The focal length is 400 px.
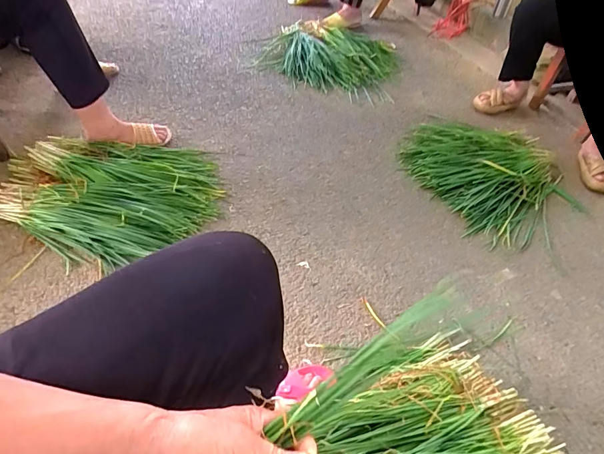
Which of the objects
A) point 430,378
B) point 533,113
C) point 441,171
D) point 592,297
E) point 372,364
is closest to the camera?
point 430,378

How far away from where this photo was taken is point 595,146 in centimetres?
140.4

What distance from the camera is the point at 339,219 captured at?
4.032 ft

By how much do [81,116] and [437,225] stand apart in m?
1.372

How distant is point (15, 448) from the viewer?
0.250 metres

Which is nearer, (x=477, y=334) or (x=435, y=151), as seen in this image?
(x=477, y=334)

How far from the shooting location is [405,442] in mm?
644

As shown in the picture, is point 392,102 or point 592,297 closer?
point 592,297

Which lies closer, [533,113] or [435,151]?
[435,151]

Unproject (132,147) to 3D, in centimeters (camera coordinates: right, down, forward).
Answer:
(-59.9, -28.1, 142.5)

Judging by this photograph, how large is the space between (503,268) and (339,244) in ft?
1.507

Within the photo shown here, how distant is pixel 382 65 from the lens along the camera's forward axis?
2145 mm

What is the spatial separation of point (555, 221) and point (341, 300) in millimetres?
784

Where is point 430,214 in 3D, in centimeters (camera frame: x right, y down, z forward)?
(40.3, -3.9, 126.6)

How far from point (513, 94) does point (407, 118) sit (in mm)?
447

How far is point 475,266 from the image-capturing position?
112.0 cm

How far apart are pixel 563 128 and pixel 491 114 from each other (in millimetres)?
284

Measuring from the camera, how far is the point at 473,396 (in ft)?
2.386

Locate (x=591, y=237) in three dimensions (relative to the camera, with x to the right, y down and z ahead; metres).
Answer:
(0.889, 0.032, 1.241)

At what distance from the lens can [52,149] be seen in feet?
3.709

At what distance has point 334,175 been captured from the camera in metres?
1.437

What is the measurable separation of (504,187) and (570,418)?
71.2 centimetres

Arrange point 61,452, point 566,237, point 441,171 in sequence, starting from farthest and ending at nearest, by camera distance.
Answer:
point 441,171 → point 566,237 → point 61,452
